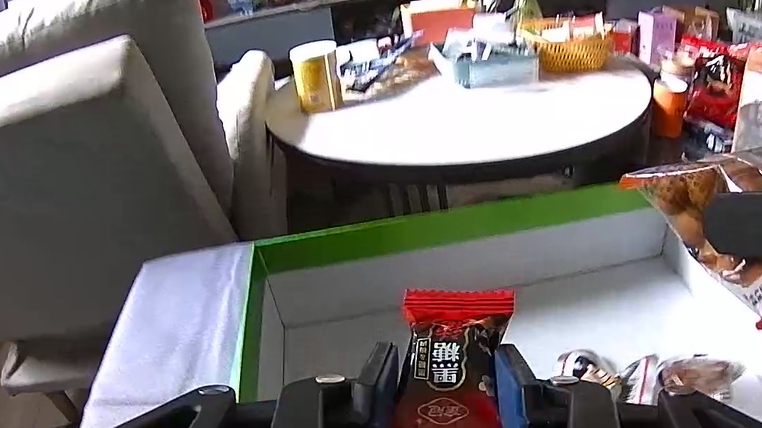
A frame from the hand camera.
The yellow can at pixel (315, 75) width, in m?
I'd estimate 0.08m.
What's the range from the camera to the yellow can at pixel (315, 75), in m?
About 0.90m.
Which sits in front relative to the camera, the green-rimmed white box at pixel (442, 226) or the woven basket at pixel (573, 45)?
The green-rimmed white box is the nearer one.
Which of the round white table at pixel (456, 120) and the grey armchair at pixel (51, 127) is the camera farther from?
The more distant is the round white table.
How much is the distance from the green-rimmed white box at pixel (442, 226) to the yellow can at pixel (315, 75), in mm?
My estimate is 687mm.
